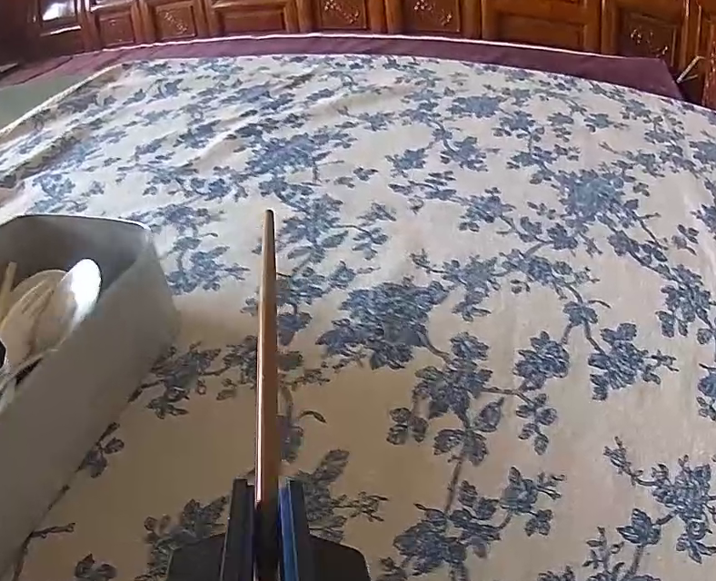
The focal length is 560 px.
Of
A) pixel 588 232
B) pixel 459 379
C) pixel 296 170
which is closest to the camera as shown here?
pixel 459 379

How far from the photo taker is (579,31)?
106.0 cm

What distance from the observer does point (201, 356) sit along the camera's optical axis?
25.8cm

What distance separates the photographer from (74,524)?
0.609 ft

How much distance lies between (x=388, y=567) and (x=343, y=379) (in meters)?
0.09

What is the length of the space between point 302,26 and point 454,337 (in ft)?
4.04

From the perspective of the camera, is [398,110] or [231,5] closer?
[398,110]

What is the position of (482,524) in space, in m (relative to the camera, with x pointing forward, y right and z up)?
(0.186, 0.047, -0.082)

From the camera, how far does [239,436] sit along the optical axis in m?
0.22

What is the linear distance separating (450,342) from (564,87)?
418 mm

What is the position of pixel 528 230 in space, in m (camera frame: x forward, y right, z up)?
(0.328, 0.104, 0.038)

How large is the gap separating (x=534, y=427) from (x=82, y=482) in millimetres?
190

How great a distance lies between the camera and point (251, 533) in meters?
0.10

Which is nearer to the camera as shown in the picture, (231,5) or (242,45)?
(242,45)

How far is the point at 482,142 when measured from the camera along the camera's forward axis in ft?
1.40

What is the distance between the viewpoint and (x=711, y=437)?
20.7 cm

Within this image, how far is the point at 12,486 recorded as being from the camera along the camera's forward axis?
170 mm
